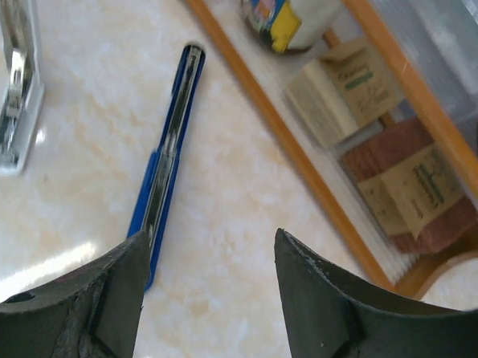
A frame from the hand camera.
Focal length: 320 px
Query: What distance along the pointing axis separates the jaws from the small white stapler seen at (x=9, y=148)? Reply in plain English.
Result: About 13.2 cm, forward only.
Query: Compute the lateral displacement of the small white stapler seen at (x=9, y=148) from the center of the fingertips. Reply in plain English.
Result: Roughly 18.6 cm to the left for the small white stapler seen at (x=9, y=148).
